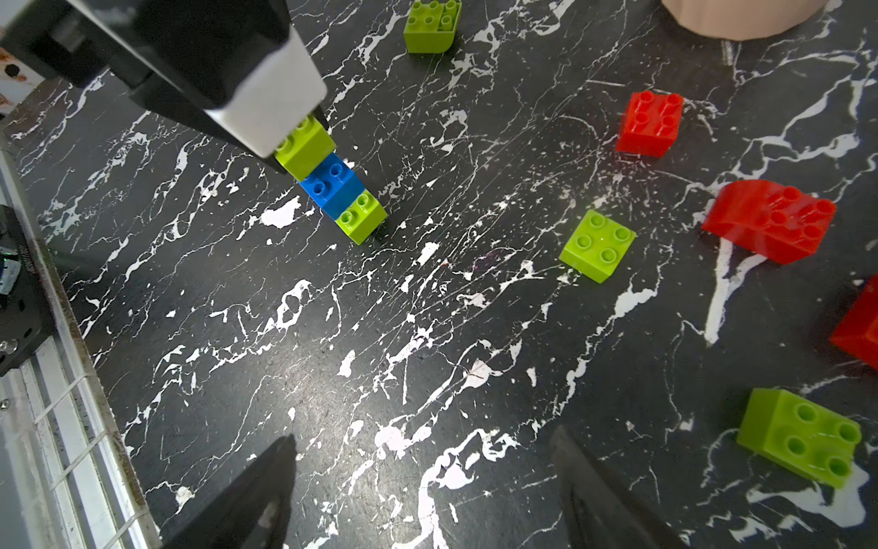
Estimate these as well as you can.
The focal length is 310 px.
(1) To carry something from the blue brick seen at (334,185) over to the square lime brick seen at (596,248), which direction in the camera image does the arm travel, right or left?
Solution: right
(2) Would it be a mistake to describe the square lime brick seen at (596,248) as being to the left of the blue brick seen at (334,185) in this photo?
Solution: yes
